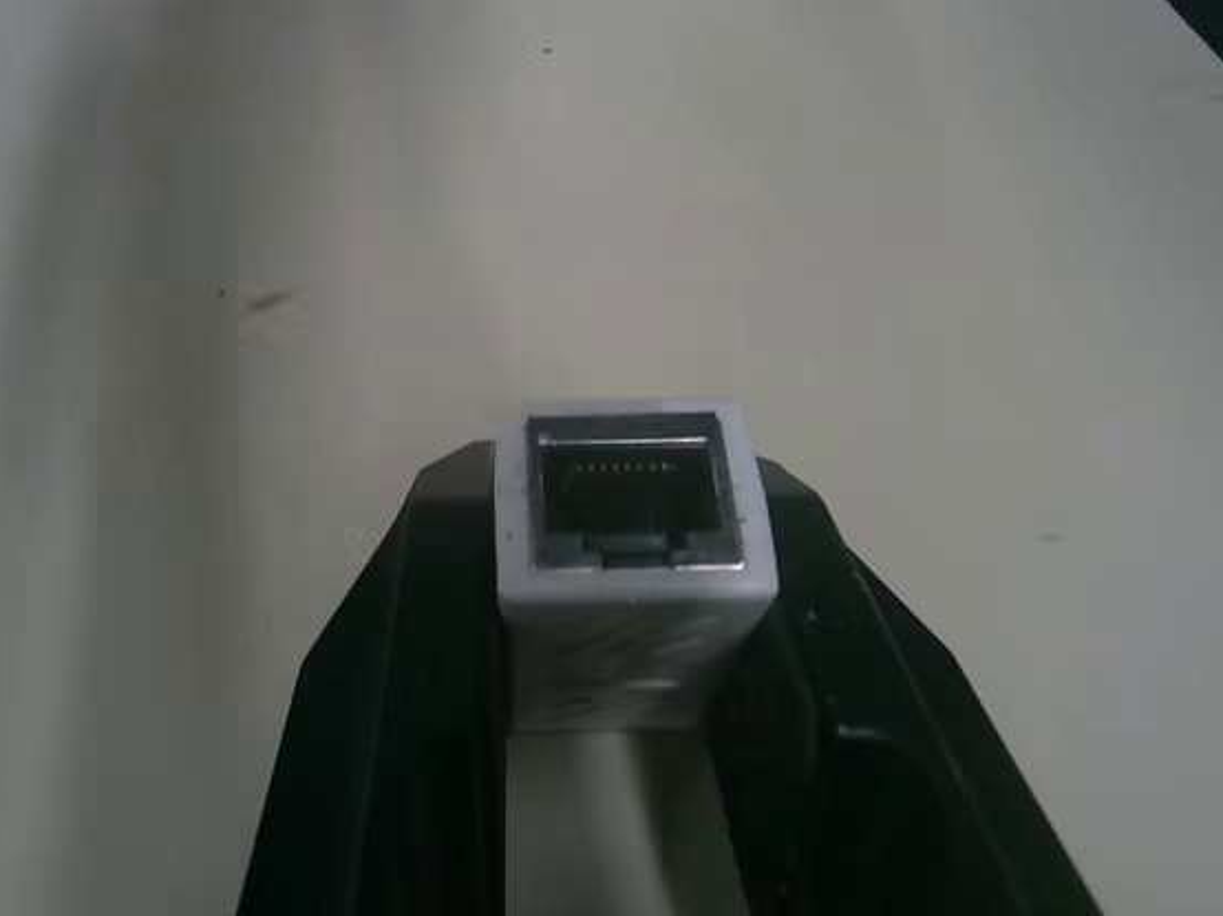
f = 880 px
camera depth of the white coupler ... 0.07 metres.
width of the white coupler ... 0.02 metres.
